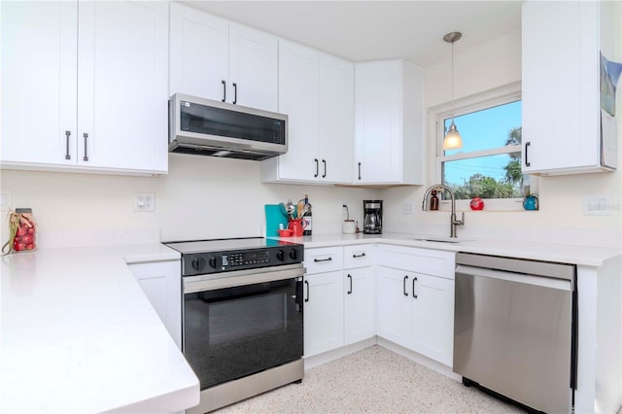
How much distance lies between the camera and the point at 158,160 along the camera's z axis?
1997 millimetres

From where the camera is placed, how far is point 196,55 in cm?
212

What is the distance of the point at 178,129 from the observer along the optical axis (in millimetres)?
1886

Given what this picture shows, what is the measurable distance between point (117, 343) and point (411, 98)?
2966 millimetres

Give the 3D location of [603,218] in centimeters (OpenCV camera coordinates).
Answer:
(177, 7, 197)

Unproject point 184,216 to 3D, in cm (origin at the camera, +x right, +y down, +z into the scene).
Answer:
(-92, 7, 236)

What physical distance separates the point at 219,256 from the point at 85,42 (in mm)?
1374

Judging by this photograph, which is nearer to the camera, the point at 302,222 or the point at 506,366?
the point at 506,366

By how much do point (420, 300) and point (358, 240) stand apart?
0.62 metres

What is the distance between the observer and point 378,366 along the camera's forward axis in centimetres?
235

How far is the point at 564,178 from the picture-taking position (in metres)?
2.14

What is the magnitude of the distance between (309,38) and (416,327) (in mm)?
2316

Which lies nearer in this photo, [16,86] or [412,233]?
[16,86]

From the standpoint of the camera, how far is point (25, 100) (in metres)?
1.63

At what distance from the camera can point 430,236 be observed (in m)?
2.81

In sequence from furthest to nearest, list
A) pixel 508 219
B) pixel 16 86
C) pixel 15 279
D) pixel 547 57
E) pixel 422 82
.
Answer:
pixel 422 82 → pixel 508 219 → pixel 547 57 → pixel 16 86 → pixel 15 279

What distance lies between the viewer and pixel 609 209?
1945 mm

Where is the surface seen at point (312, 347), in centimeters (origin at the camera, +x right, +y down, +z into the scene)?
(1, 100, 231)

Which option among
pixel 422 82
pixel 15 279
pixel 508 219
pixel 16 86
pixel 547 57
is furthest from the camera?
pixel 422 82

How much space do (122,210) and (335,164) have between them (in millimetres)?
1644

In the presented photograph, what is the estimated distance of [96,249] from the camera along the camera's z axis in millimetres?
1909

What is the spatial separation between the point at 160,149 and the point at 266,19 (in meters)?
1.16

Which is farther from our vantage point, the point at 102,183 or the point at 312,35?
the point at 312,35
